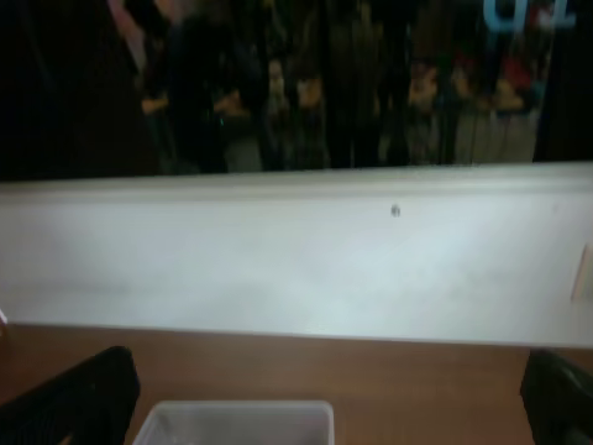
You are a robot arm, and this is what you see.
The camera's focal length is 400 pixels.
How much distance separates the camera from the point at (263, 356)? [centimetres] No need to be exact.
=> About 91 centimetres
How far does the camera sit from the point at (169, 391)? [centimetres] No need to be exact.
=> About 86 centimetres
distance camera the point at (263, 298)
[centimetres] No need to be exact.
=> About 91 centimetres
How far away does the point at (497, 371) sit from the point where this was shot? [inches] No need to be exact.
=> About 31 inches
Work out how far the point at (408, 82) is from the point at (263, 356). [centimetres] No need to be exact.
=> About 64 centimetres
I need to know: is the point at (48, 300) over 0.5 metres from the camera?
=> Yes
